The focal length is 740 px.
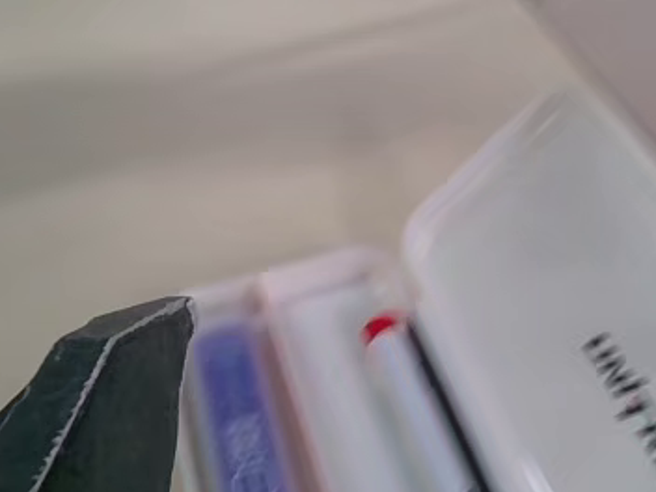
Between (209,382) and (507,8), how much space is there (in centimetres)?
26.0

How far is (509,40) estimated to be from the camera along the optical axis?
37.0 cm

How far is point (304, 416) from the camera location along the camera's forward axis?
9.52 inches

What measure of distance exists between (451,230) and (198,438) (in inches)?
4.26

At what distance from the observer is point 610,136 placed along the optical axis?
21.3cm

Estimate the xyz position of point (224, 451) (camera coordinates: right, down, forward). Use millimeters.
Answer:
(-32, 65, 235)

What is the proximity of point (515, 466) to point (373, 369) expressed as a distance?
0.058 metres

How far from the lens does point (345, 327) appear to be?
262 millimetres

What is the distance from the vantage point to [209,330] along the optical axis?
0.862 feet

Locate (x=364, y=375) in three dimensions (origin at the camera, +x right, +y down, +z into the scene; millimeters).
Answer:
(13, 44, 249)

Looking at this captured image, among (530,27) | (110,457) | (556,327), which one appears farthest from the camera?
(530,27)

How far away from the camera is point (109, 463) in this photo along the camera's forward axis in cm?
7.3

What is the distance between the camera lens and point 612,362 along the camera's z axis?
199 mm

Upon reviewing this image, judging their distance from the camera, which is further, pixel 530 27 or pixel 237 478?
pixel 530 27

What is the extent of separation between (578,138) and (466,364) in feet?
0.260

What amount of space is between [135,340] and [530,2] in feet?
1.190

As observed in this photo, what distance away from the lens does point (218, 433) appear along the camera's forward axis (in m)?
0.238

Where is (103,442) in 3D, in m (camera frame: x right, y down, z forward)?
(-0.021, 0.019, 0.072)

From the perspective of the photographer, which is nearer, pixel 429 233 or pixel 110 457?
pixel 110 457

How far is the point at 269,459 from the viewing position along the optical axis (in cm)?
23.2

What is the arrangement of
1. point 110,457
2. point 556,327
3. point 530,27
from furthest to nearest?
point 530,27 → point 556,327 → point 110,457

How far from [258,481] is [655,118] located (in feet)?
0.788
